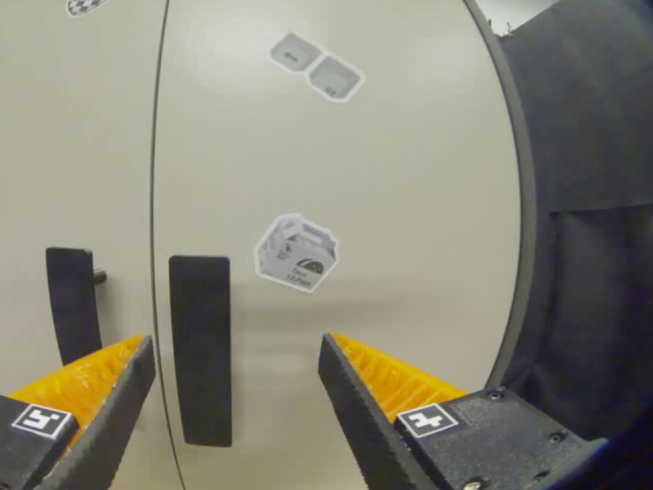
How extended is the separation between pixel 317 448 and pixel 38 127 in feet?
1.14

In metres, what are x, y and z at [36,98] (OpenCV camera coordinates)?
(-0.198, -0.118, 0.138)

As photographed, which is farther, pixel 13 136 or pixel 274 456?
pixel 274 456

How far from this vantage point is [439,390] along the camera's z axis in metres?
0.10

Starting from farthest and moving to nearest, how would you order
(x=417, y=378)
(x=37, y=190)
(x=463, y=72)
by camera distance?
(x=463, y=72) > (x=37, y=190) > (x=417, y=378)

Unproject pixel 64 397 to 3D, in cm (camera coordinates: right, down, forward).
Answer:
(-8.1, 6.3, 7.1)

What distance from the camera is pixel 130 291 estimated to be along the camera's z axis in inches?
6.76

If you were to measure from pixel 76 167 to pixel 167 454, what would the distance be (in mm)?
265

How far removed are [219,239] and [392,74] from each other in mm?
168

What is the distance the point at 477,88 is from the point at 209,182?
21.5 centimetres

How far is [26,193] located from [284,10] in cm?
23.7

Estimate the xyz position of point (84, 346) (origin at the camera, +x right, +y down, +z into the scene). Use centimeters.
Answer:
(-13.0, 7.2, 13.8)

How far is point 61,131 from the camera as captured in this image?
148 mm

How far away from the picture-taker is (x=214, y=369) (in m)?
0.15

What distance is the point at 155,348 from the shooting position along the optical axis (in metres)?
0.18

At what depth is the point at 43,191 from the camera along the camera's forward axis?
0.489ft

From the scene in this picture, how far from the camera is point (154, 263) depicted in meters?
0.17

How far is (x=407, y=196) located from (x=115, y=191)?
182mm

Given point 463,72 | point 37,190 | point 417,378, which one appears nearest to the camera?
point 417,378

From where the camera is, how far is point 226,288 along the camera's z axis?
0.15 m

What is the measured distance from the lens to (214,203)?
0.18 meters

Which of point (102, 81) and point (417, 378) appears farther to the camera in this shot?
point (102, 81)

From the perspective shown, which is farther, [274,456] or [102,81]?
[274,456]
